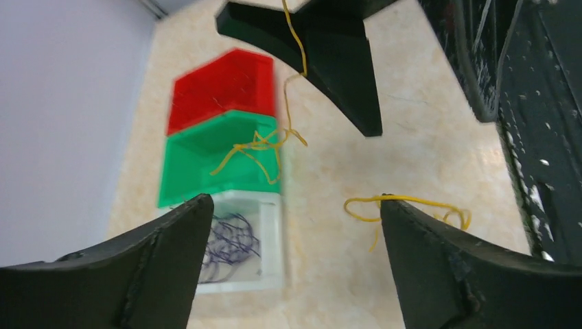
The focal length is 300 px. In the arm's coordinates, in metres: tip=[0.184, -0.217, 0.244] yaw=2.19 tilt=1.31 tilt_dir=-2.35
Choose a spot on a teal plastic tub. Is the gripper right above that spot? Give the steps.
Teal plastic tub: pixel (199, 147)
Spot straight below the gripper: (405, 249)
Offset right in the image ~ -0.298 m
Offset up in the image ~ 0.178 m
Image right, in the arm's axes = (cos(yaw), sin(yaw)) = (cos(2.19), sin(2.19)) = (-0.580, 0.814)
Image up, in the arm's axes = (-sin(yaw), cos(yaw)) = (-0.814, -0.580)
Move = offset right * image right + offset up * image up = -0.298 * (-0.580, 0.814) + 0.178 * (-0.814, -0.580) = (0.028, -0.346) m
New position = tip + move = (0.184, -0.217) + (0.028, -0.346) = (0.212, -0.563) m
Distance to move = sqrt(0.028**2 + (-0.346)**2) = 0.347 m
Lined up (within 0.02 m)? 0.347 >= 0.02, so no
